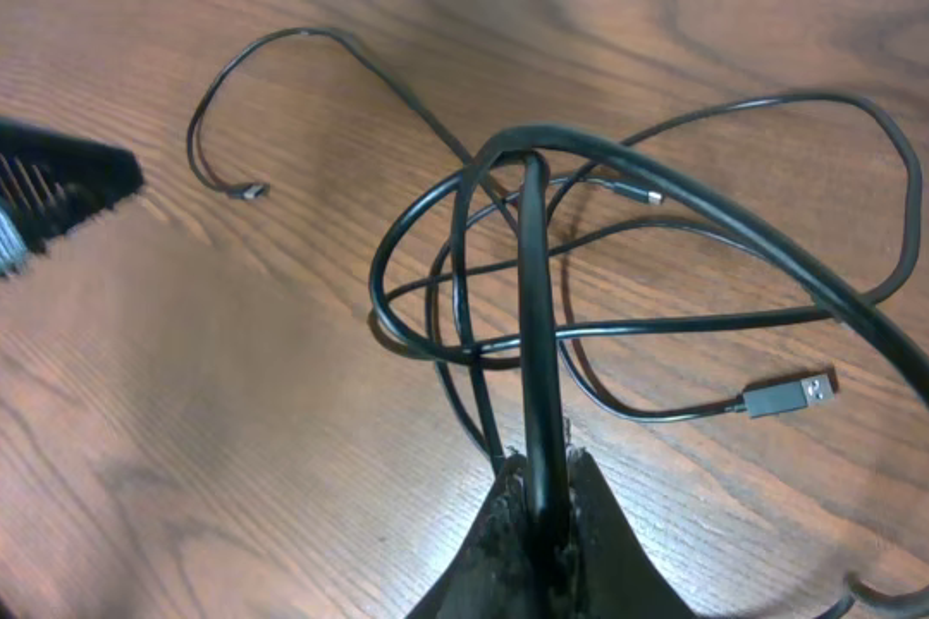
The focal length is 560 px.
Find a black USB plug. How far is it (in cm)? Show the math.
Pixel: (788, 396)
Edge pixels: (746, 405), (831, 387)
Apparent size = √((831 - 746)² + (405 - 387)²) = 87 px
Physical size ≈ 4.0 cm
Distance = focal length · physical size / apparent size = 560 · 4.0 / 87 = 25.7 cm
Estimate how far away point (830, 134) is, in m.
0.279
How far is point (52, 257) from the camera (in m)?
0.540
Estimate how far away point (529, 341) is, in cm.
9.6
